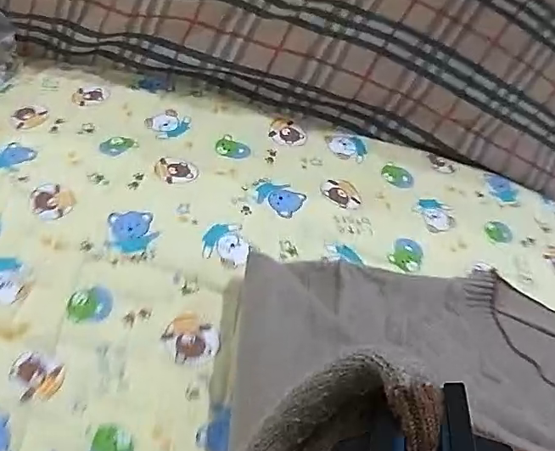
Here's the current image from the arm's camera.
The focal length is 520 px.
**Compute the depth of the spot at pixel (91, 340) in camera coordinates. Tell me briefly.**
269 mm or so.

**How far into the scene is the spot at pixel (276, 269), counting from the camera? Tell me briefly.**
About 304 mm.

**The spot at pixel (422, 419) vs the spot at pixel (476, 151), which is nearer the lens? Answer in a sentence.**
That's the spot at pixel (422, 419).

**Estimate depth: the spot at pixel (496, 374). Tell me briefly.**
303 mm or so.

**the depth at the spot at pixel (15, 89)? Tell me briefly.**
Looks like 395 mm.

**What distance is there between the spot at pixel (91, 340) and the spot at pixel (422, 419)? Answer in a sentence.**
It's about 218 mm.

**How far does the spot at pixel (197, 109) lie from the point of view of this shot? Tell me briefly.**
418 mm from the camera.

